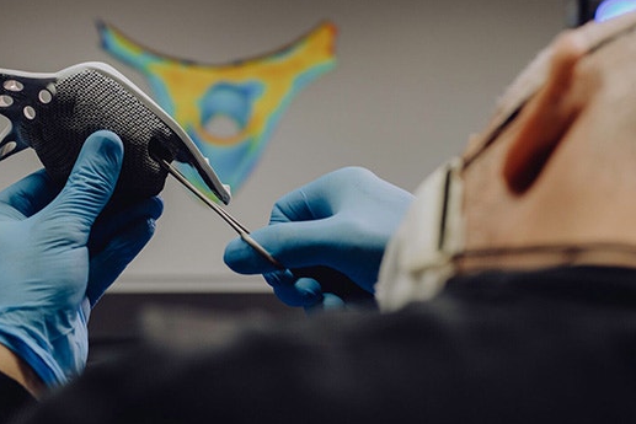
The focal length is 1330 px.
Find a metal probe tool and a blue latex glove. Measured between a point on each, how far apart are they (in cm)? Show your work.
Metal probe tool: at (316, 273), depth ~ 66.3 cm
Blue latex glove: at (51, 259), depth ~ 63.0 cm
Gap across the image ~ 12.9 cm
Depth gap = 66.3 - 63.0 = 3.3 cm
Distance = sqrt(gap across the image**2 + depth gap**2) = sqrt(12.9**2 + 3.3**2) = 13.3 cm
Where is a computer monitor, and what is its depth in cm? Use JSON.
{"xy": [143, 11], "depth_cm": 79.7}
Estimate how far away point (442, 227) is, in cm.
48.7
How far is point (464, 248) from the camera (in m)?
0.475
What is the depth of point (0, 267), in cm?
64.1
